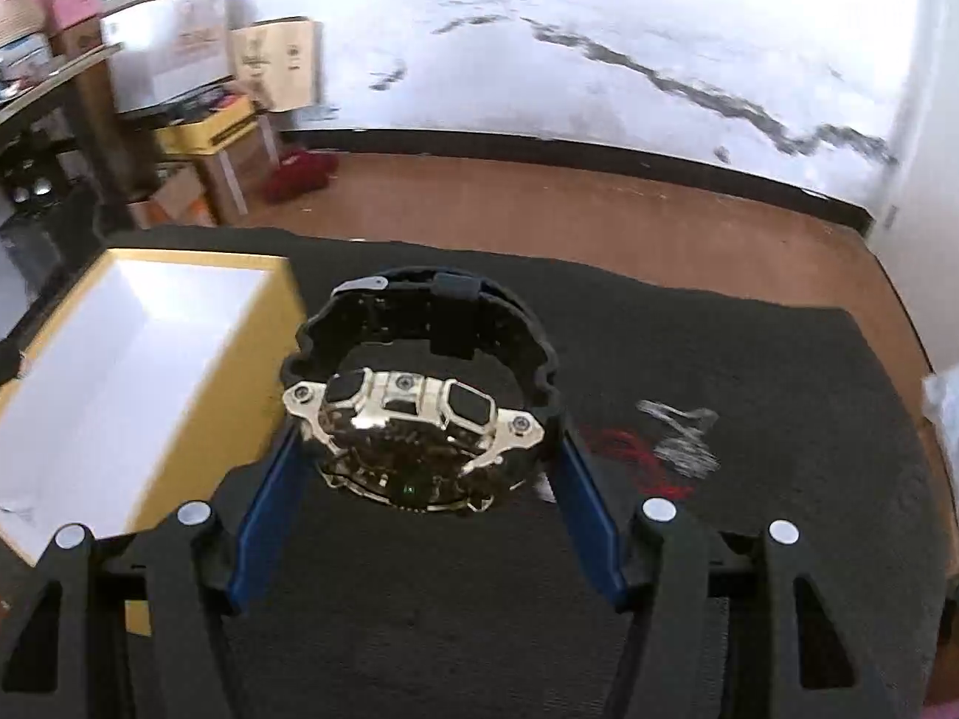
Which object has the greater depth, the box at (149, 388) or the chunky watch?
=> The box
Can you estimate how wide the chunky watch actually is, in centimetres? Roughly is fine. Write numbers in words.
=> Six centimetres
